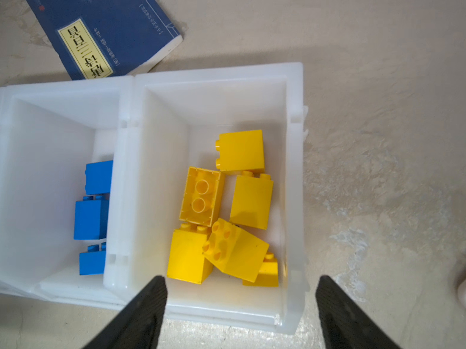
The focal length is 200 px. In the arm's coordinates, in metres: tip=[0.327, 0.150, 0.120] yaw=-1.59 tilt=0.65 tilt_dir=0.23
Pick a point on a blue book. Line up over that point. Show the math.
Blue book: pixel (109, 37)
Where the gripper would land: (256, 256)
Gap right in the picture: about -0.173 m
Gap up in the picture: about 0.226 m
Picture right, in the arm's axes = (cos(yaw), sin(yaw)) = (cos(-1.59), sin(-1.59)) = (-0.019, -1.000)
Picture up, in the arm's axes = (-sin(yaw), cos(yaw)) = (1.000, -0.019)
Move = gap right * picture right + gap up * picture up = -0.173 * (-0.019, -1.000) + 0.226 * (1.000, -0.019) = (0.229, 0.169) m
Target = tip + move = (0.327, 0.150) + (0.229, 0.169) = (0.556, 0.319) m
Length of the move = sqrt(0.229^2 + 0.169^2) = 0.285 m
Lined up already (within 0.02 m)? 0.285 >= 0.02, so no
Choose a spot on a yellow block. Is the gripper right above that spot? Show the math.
Yellow block: pixel (234, 249)
Where the gripper would land: (256, 256)
Gap right in the picture: about -0.015 m
Gap up in the picture: about 0.007 m
Picture right, in the arm's axes = (cos(yaw), sin(yaw)) = (cos(-1.59), sin(-1.59)) = (-0.019, -1.000)
Picture up, in the arm's axes = (-sin(yaw), cos(yaw)) = (1.000, -0.019)
Move = gap right * picture right + gap up * picture up = -0.015 * (-0.019, -1.000) + 0.007 * (1.000, -0.019) = (0.007, 0.015) m
Target = tip + move = (0.327, 0.150) + (0.007, 0.015) = (0.334, 0.165) m
Length of the move = sqrt(0.007^2 + 0.015^2) = 0.017 m
Lined up (within 0.02 m)? 0.017 < 0.02, so yes
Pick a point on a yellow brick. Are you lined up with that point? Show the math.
Yellow brick: pixel (206, 181)
Where the gripper would land: (256, 256)
Gap right in the picture: about -0.046 m
Gap up in the picture: about 0.059 m
Picture right, in the arm's axes = (cos(yaw), sin(yaw)) = (cos(-1.59), sin(-1.59)) = (-0.019, -1.000)
Picture up, in the arm's axes = (-sin(yaw), cos(yaw)) = (1.000, -0.019)
Move = gap right * picture right + gap up * picture up = -0.046 * (-0.019, -1.000) + 0.059 * (1.000, -0.019) = (0.060, 0.045) m
Target = tip + move = (0.327, 0.150) + (0.060, 0.045) = (0.387, 0.195) m
Length of the move = sqrt(0.060^2 + 0.045^2) = 0.075 m
Lined up (within 0.02 m)? 0.075 >= 0.02, so no
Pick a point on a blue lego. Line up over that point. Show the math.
Blue lego: pixel (99, 170)
Where the gripper would land: (256, 256)
Gap right in the picture: about -0.169 m
Gap up in the picture: about 0.075 m
Picture right, in the arm's axes = (cos(yaw), sin(yaw)) = (cos(-1.59), sin(-1.59)) = (-0.019, -1.000)
Picture up, in the arm's axes = (-sin(yaw), cos(yaw)) = (1.000, -0.019)
Move = gap right * picture right + gap up * picture up = -0.169 * (-0.019, -1.000) + 0.075 * (1.000, -0.019) = (0.078, 0.168) m
Target = tip + move = (0.327, 0.150) + (0.078, 0.168) = (0.405, 0.318) m
Length of the move = sqrt(0.078^2 + 0.168^2) = 0.185 m
Lined up already (within 0.02 m)? 0.185 >= 0.02, so no
